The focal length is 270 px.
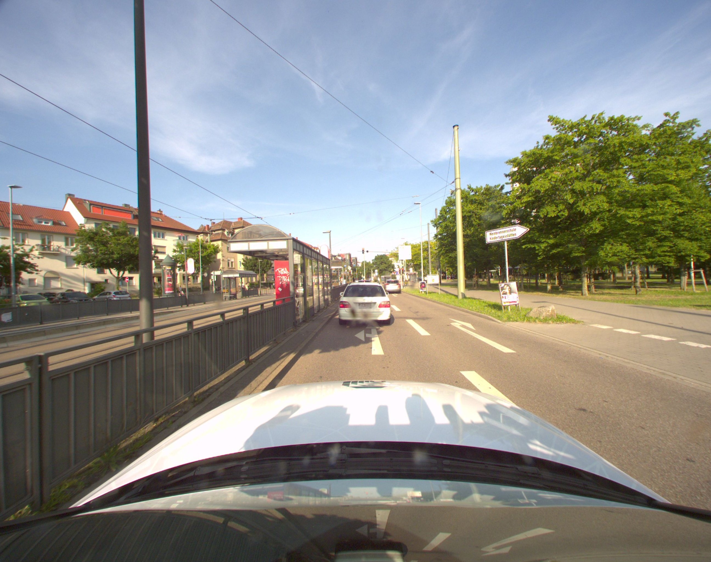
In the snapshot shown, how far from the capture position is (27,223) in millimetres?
36963

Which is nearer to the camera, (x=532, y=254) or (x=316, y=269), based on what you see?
(x=316, y=269)

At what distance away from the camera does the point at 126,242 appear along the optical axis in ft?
123

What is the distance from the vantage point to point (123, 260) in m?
37.0

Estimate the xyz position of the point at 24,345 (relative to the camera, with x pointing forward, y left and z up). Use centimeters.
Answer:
(832, 1053, -204)

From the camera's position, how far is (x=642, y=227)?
12380 millimetres

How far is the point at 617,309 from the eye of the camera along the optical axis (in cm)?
956

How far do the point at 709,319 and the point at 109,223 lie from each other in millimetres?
53250

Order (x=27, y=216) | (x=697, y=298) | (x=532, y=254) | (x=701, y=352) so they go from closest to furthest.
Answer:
1. (x=701, y=352)
2. (x=697, y=298)
3. (x=532, y=254)
4. (x=27, y=216)

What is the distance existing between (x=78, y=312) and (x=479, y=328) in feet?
58.8

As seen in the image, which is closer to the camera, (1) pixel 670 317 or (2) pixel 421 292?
(1) pixel 670 317

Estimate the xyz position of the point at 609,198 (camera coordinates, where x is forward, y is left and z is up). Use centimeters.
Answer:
(1242, -1163, 373)

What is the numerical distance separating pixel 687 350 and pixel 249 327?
26.4 ft

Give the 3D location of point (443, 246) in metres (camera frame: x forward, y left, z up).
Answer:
(32.93, -10.33, 4.00)

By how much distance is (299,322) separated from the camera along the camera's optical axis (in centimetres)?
846

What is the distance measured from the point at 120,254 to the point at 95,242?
13.4 feet

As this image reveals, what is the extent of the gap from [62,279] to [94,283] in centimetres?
351

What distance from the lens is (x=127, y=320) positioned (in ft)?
40.5

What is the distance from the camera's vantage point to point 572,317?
878 cm

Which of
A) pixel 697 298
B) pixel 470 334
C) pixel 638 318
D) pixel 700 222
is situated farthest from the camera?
pixel 700 222

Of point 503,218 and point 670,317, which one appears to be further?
point 503,218

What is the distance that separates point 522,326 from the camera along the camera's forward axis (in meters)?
8.27

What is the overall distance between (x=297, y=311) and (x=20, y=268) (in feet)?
89.4
